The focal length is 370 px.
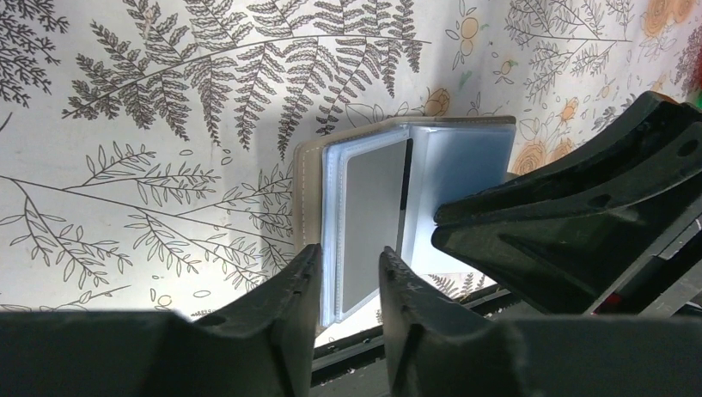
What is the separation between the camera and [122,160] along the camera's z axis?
14.1 cm

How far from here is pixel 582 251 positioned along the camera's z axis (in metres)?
0.171

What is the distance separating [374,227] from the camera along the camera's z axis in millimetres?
192

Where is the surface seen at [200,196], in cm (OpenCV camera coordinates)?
(-6.6, -0.1, 16.2)

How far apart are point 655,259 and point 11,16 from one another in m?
0.249

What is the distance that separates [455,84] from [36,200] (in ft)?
0.666

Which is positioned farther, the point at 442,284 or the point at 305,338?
the point at 442,284

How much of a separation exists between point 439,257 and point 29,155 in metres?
0.206

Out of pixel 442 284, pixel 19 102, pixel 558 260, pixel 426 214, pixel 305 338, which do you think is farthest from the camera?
pixel 442 284

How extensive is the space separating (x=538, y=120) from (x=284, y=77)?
19.6 centimetres

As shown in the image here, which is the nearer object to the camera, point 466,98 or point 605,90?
point 466,98

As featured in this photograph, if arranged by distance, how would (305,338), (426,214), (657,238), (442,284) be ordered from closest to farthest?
(305,338), (657,238), (426,214), (442,284)

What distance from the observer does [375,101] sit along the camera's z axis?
19.0 cm

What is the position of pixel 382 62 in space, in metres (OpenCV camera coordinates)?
(0.016, -0.067, 0.184)

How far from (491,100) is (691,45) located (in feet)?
0.882

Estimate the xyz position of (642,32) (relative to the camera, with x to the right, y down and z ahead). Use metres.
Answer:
(0.234, -0.133, 0.294)

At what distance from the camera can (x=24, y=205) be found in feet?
0.430

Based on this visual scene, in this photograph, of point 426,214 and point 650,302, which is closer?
point 650,302

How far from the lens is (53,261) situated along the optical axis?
142 mm

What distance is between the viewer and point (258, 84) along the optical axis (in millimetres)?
157

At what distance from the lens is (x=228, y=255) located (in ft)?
0.589

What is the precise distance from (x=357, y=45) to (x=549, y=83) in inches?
6.32

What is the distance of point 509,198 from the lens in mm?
198
